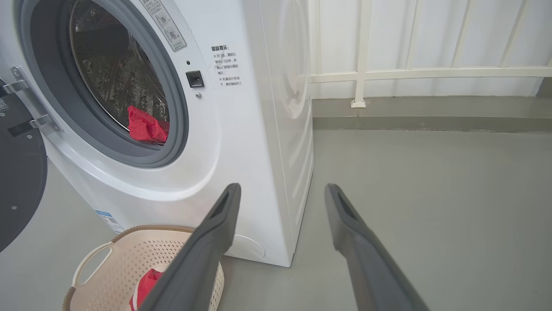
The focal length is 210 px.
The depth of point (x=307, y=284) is 46.5 centimeters.
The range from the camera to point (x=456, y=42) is 82.0 centimeters.
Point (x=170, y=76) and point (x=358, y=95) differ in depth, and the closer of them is point (x=170, y=76).
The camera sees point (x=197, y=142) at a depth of 35.9 centimeters.
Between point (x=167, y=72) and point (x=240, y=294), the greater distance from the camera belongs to point (x=240, y=294).
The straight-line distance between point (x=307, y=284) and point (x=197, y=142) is 38.5 centimeters.
